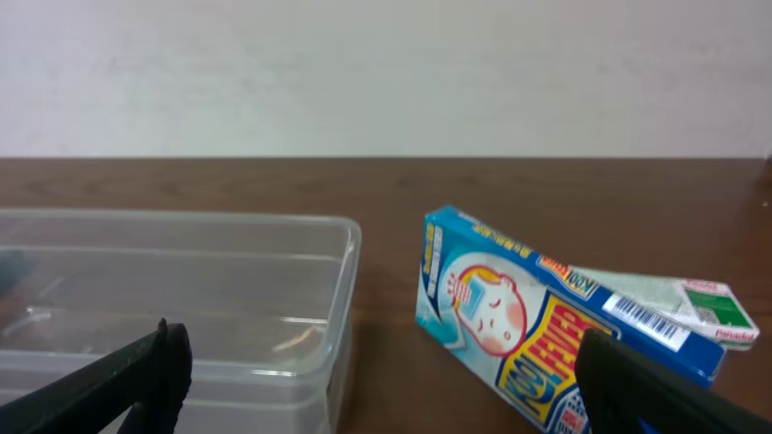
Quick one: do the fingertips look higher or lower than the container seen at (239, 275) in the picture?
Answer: Lower
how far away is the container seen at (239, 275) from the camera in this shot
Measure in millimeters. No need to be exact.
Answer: 322 mm
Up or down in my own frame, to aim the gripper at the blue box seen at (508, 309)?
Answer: Down
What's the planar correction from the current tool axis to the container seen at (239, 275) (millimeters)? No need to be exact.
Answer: Left: 119 mm and down: 108 mm
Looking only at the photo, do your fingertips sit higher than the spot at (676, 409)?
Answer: Yes
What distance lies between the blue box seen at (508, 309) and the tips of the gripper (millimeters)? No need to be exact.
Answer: 164 mm
